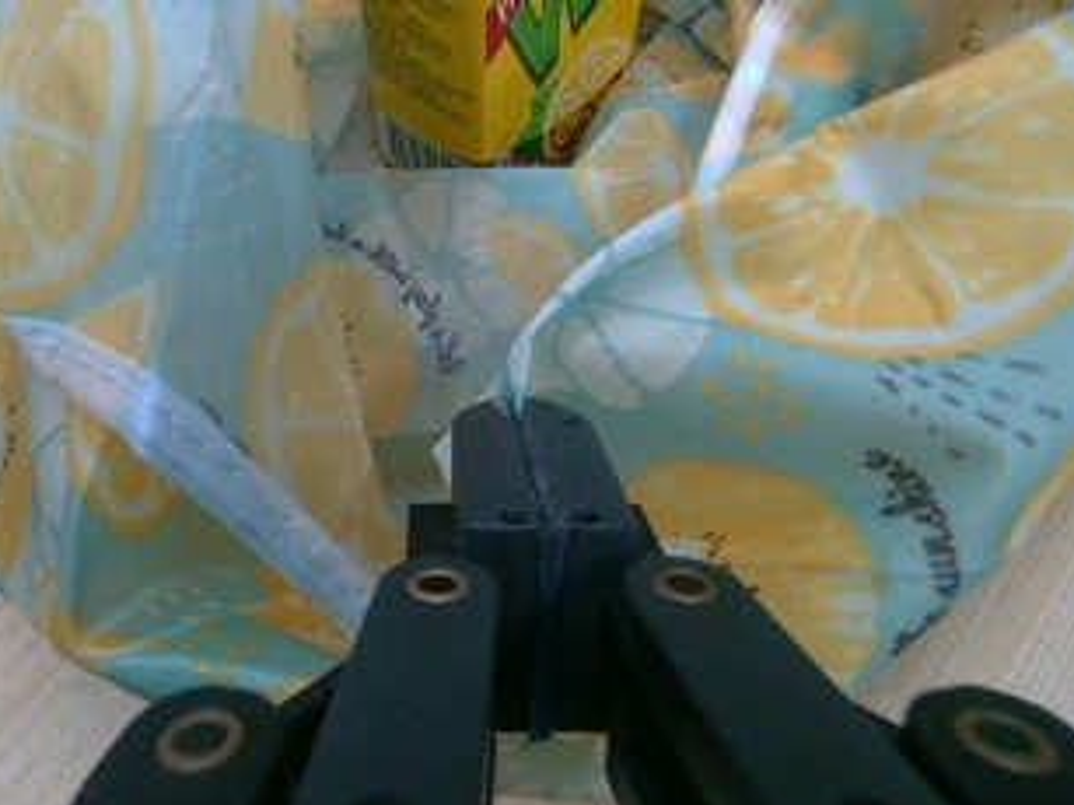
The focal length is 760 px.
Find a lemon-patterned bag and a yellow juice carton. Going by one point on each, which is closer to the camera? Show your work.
Lemon-patterned bag: at (830, 281), depth ≈ 13.8 cm
Yellow juice carton: at (495, 71), depth ≈ 16.8 cm
Compare the depths: 13.8 < 16.8
Closer: lemon-patterned bag
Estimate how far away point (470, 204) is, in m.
0.17
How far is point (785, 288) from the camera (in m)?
0.14
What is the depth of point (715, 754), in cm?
5.4
